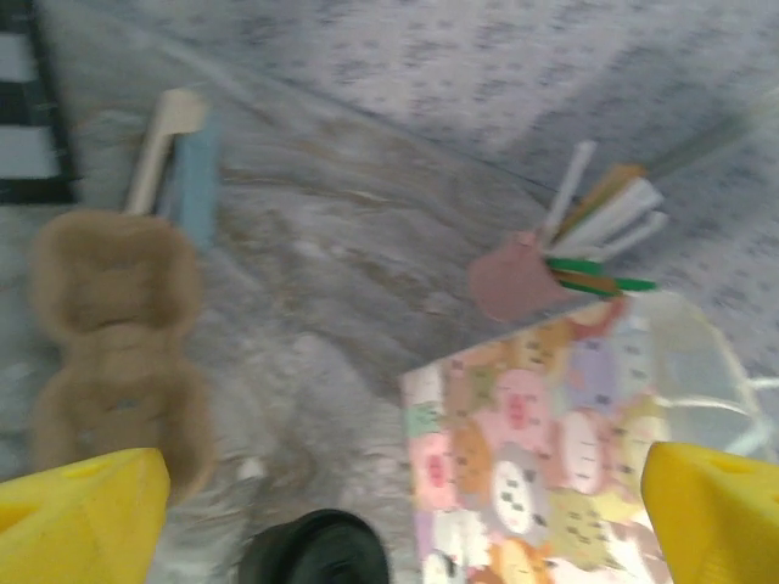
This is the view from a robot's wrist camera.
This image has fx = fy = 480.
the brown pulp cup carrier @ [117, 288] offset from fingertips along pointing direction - 27 centimetres
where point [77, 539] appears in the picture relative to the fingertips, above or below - below
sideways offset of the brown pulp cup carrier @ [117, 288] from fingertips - 22 centimetres left
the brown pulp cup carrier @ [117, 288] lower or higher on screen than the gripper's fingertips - higher
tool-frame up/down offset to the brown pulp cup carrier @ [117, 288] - 9 centimetres down
